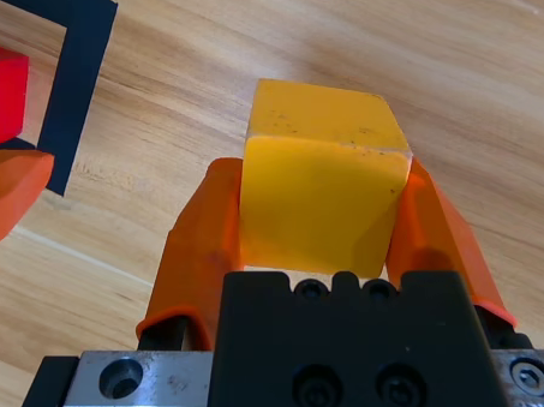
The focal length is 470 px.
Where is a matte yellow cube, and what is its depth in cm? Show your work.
Location: (328, 156)
Edge pixels: (242, 170), (402, 189)
Span in pixels = sqrt((402 - 242)^2 + (189 - 170)^2) = 161 px
Actual span ≈ 4.2 cm
Distance = focal length * actual span / span in pixels = 470 * 4.2 / 161 = 12.3 cm
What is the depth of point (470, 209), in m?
0.218
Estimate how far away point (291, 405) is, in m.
0.062
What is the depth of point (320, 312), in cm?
7.5
